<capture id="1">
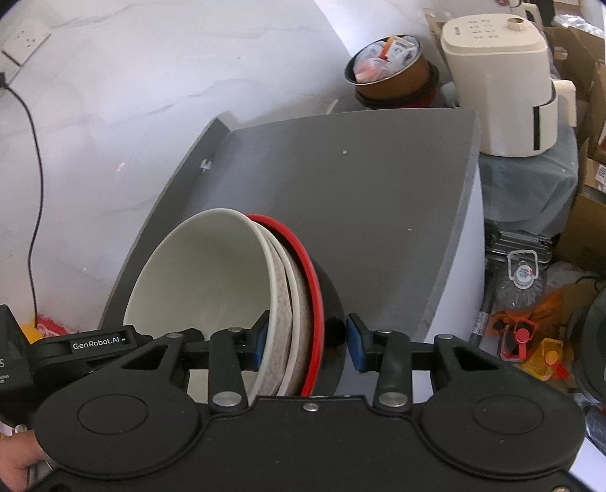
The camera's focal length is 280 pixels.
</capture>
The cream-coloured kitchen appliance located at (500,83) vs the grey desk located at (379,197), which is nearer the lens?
The grey desk.
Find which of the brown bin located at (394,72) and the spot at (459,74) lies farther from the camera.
The brown bin located at (394,72).
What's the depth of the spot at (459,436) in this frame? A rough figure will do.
4 centimeters.
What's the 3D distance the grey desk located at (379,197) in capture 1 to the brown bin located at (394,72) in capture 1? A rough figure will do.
50 centimeters.
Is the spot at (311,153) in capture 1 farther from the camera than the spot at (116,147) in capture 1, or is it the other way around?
The spot at (116,147) in capture 1.
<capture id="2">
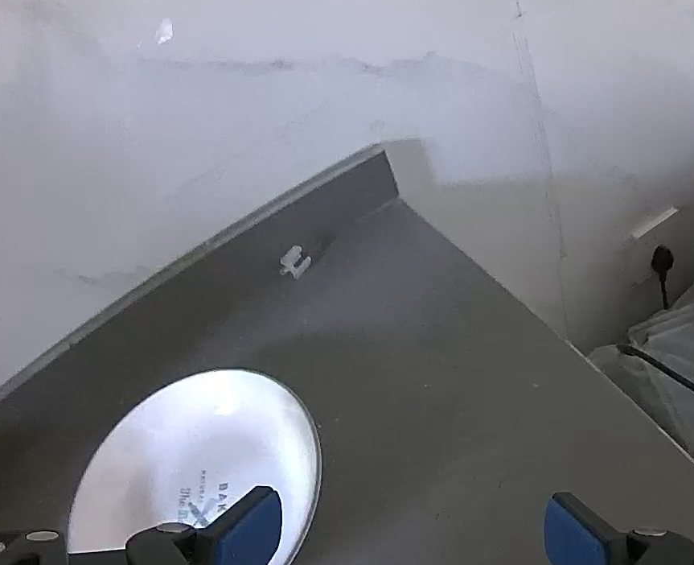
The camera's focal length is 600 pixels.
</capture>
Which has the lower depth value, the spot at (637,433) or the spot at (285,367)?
The spot at (637,433).
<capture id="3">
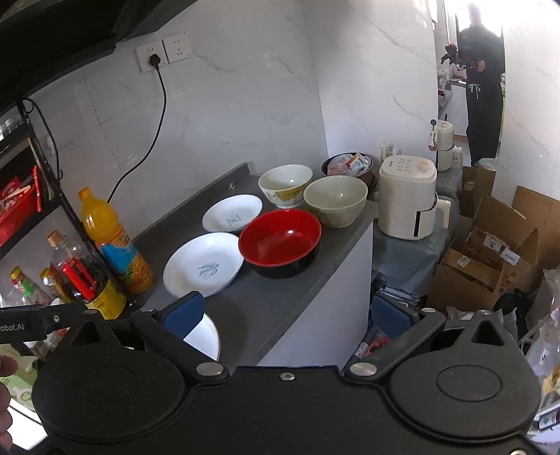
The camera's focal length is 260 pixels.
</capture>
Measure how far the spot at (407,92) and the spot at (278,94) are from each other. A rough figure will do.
54 centimeters.
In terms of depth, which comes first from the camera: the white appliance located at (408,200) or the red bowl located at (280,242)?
The red bowl.
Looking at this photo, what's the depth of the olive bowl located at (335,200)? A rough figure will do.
66 centimeters.
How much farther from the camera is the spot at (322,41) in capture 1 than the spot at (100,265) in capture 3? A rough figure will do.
28 centimeters.
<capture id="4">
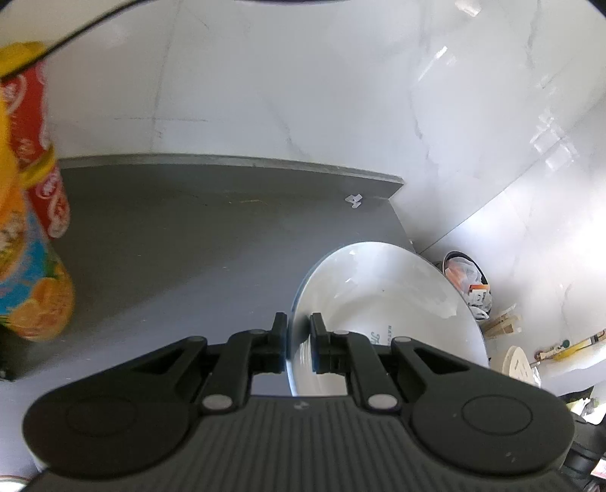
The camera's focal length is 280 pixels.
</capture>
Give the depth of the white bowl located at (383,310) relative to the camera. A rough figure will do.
20 centimeters.
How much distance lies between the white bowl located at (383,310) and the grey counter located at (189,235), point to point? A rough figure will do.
22 centimeters.
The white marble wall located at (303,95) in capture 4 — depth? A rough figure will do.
27 centimeters.
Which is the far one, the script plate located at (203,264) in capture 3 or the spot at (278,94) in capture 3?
The spot at (278,94) in capture 3.
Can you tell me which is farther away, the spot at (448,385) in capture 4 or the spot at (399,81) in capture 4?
The spot at (399,81) in capture 4.
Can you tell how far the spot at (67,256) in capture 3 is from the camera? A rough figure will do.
39 centimeters.
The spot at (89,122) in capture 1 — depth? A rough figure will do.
37 centimeters.
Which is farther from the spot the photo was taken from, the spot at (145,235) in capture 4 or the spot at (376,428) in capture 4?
The spot at (145,235) in capture 4.
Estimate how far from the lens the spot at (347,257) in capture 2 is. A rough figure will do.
47 centimeters.
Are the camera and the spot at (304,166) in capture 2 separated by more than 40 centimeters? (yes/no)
Yes.
